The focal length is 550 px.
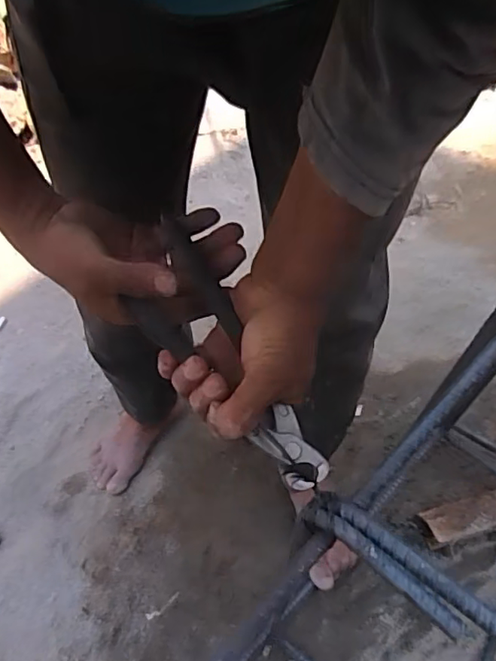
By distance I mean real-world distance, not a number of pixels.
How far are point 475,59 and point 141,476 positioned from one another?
711mm

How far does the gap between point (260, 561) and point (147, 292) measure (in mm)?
555

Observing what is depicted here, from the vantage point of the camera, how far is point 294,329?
357mm

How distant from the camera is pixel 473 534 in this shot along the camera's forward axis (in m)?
0.86

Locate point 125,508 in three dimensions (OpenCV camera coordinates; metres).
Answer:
(-0.195, 0.283, 0.807)

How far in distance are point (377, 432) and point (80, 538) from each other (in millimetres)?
536

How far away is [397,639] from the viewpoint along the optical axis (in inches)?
28.25

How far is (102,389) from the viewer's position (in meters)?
0.96

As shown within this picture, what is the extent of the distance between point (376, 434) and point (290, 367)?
661 millimetres

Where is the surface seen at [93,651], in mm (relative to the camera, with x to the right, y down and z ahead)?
(-209, 437, 657)

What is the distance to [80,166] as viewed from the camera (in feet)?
1.56

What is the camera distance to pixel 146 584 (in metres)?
0.73

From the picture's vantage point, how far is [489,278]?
47.20 inches

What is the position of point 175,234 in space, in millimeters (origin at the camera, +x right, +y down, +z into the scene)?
(-55, -65, 415)

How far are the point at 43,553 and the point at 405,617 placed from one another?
1.747 feet

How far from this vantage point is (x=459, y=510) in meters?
0.85

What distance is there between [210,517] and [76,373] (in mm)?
374

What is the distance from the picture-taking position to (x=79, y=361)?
3.283 feet
